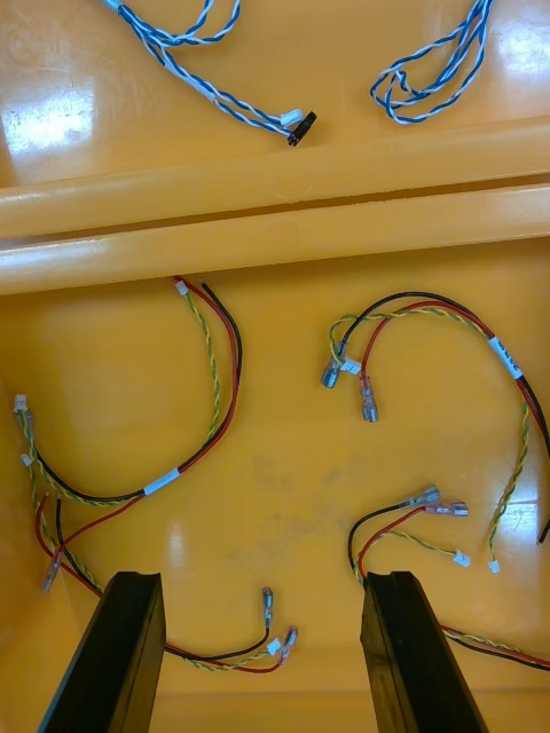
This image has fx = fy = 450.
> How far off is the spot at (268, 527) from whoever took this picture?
The camera sees the spot at (268, 527) at a depth of 24.4 centimeters.
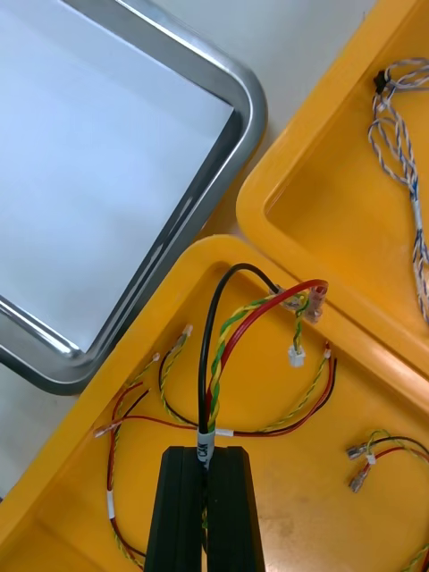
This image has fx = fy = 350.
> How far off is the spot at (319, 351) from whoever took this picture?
The camera sees the spot at (319, 351) at a depth of 26.2 centimeters.
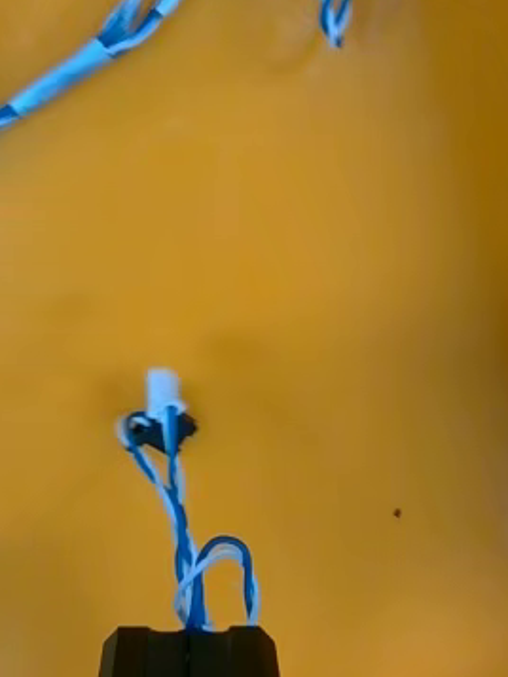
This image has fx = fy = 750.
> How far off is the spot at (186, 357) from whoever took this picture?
The camera sees the spot at (186, 357) at a depth of 14.9 centimeters.
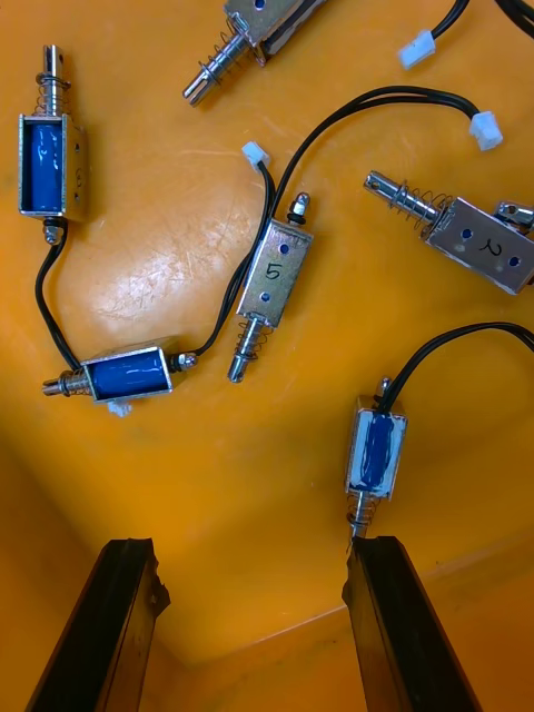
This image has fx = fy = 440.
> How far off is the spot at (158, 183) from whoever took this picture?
The camera sees the spot at (158, 183) at a depth of 14.2 centimeters.
